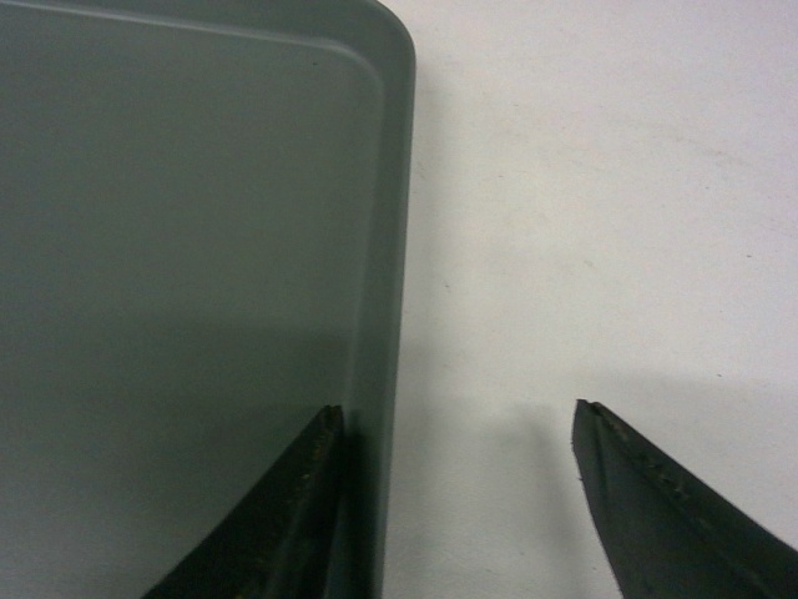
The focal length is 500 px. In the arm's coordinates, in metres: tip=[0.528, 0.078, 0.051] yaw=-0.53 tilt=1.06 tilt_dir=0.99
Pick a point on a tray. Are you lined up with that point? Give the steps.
Tray: at (203, 165)
Spot straight below the gripper: (447, 430)
Offset right in the picture ~ -0.066 m
Offset up in the picture ~ 0.067 m
Picture right, in the arm's axes = (cos(yaw), sin(yaw)) = (cos(-0.53), sin(-0.53)) = (0.863, -0.506)
Picture up, in the arm's axes = (-sin(yaw), cos(yaw)) = (0.506, 0.863)
Move = offset right * picture right + offset up * picture up = -0.066 * (0.863, -0.506) + 0.067 * (0.506, 0.863) = (-0.023, 0.091) m
Target = tip + move = (0.528, 0.078) + (-0.023, 0.091) = (0.505, 0.169) m
Length of the move = sqrt((-0.023)**2 + 0.091**2) = 0.094 m
Lined up (within 0.02 m)? 0.094 >= 0.02, so no
